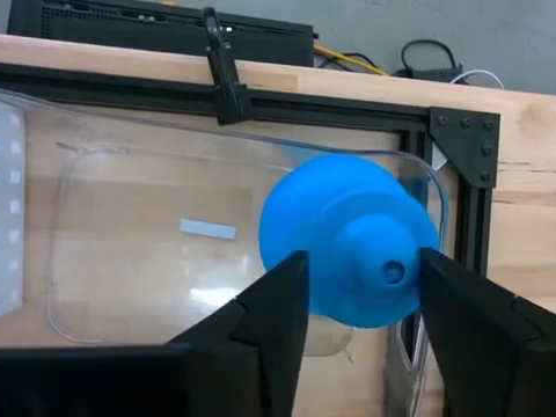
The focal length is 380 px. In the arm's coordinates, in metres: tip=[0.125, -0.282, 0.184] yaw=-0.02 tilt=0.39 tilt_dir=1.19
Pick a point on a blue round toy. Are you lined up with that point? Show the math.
Blue round toy: at (343, 214)
Spot straight below the gripper: (371, 269)
Error right in the picture ≈ -0.008 m
Error up in the picture ≈ 0.016 m
Picture right, in the arm's axes = (cos(yaw), sin(yaw)) = (cos(-0.02), sin(-0.02)) = (1.000, -0.020)
Picture up, in the arm's axes = (-sin(yaw), cos(yaw)) = (0.020, 1.000)
Move = error right × picture right + error up × picture up = -0.008 × (1.000, -0.020) + 0.016 × (0.020, 1.000) = (-0.008, 0.016) m
Goal = tip + move = (0.125, -0.282) + (-0.008, 0.016) = (0.117, -0.266) m
Distance to move = √((-0.008)² + 0.016²) = 0.018 m
Lined up (within 0.02 m)? 0.018 < 0.02, so yes
